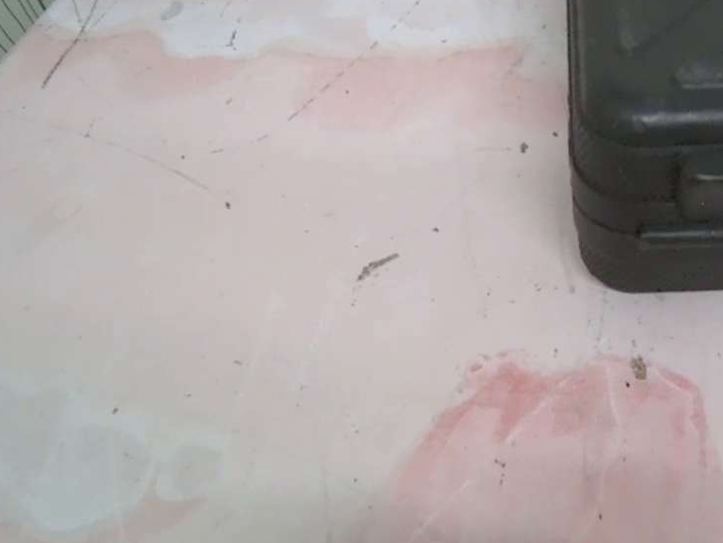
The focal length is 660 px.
**How far away does the point at (212, 441) sit from the point where this was shot in centimetres? Format: JSON**
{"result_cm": 18.8}

**How far away does the point at (551, 33) sit from the point where this was shot in centimetres? Format: JSON**
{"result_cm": 25.0}

**How far away does the point at (266, 316) sit from the point where this was shot in centimetres? Format: JSON**
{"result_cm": 20.8}

**How far away does the point at (416, 349) sit from the point where this was shot in centimetres? Format: JSON**
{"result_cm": 18.6}

**How far away does the point at (179, 207) sit from the point where this was shot in centimetres? Format: JSON**
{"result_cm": 24.5}

